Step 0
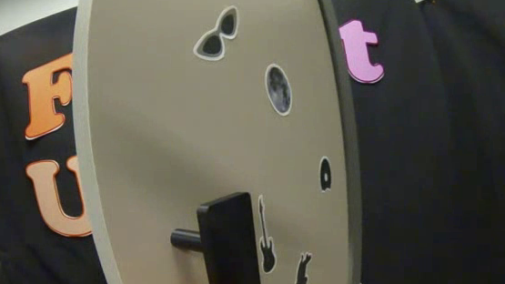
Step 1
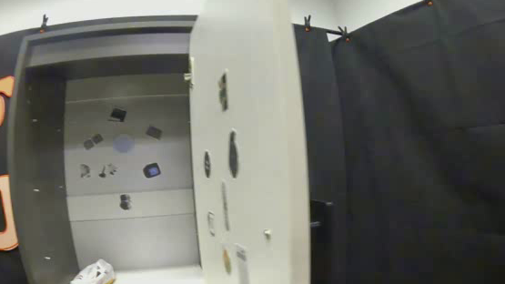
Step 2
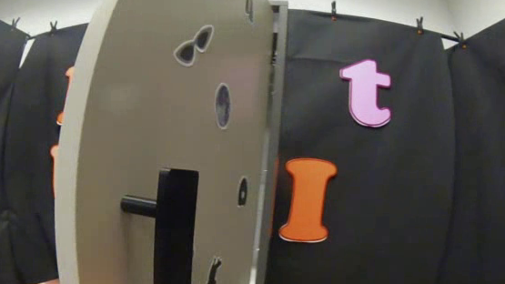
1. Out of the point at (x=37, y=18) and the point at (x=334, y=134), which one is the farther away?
The point at (x=37, y=18).
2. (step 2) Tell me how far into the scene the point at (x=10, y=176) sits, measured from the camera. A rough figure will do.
Approximately 37 in.
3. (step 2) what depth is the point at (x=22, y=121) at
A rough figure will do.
Approximately 39 in.
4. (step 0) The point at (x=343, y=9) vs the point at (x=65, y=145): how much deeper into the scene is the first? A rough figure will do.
Approximately 5 in.
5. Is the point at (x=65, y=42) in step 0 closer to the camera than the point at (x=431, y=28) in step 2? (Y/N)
Y.
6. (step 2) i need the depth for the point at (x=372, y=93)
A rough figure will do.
Approximately 36 in.
